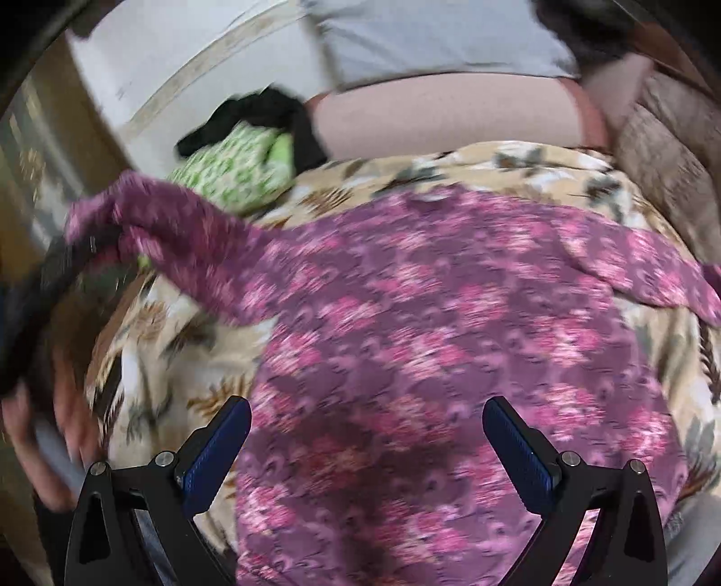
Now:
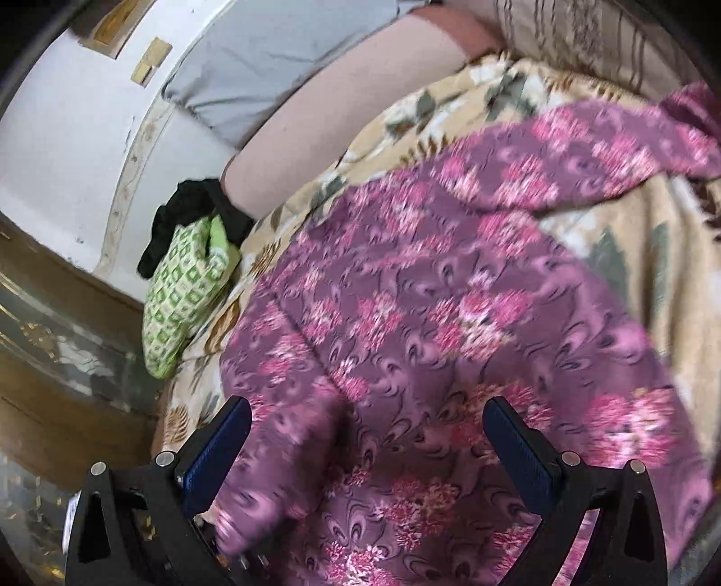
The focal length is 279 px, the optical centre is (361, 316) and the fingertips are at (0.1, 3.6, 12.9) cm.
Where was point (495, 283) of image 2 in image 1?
[589, 321]
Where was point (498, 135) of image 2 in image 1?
[606, 226]
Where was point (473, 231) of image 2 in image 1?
[573, 279]
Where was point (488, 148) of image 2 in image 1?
[599, 231]
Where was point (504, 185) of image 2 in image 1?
[599, 261]
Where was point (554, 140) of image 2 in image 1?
[636, 251]
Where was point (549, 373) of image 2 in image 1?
[611, 387]
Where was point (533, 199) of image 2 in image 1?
[617, 282]
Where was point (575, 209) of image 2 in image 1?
[635, 301]
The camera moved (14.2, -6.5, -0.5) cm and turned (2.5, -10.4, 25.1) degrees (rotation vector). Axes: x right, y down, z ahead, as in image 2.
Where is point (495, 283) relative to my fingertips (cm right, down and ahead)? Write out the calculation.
Match in image 1: (589, 321)
Lens distortion: too large to triangulate
Estimated depth ≈ 16.7 cm
Right of the camera ≈ 8.8 cm
Down from the camera ≈ -2.2 cm
Offset = (right, down, depth) − fingertips = (8.8, -2.2, 16.7) − (0.1, 3.6, 12.9) = (8.7, -5.8, 3.8) cm
Between the fingers? no
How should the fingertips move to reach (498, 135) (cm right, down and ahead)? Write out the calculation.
Match in image 1: (606, 226)
Lens distortion: too large to triangulate
Estimated depth ≈ 20.2 cm
Right of the camera ≈ 13.2 cm
Down from the camera ≈ -17.4 cm
Offset = (right, down, depth) − fingertips = (13.2, -17.4, 20.2) − (0.1, 3.6, 12.9) = (13.1, -21.0, 7.3) cm
Between the fingers? no
